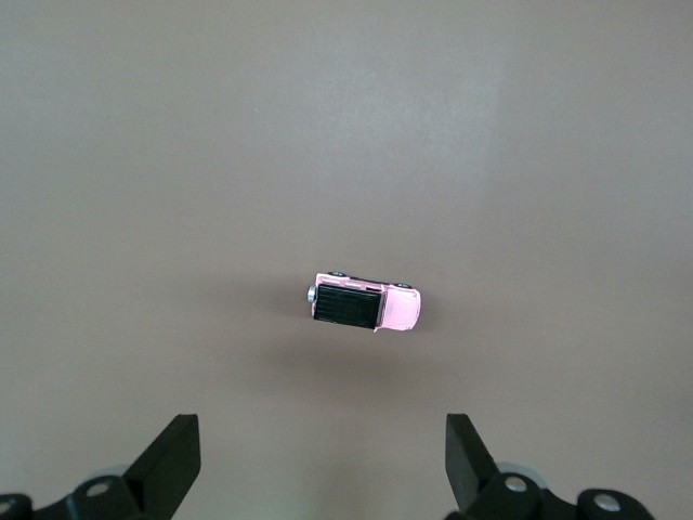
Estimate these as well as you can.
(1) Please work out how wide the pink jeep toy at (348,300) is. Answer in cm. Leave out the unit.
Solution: 5
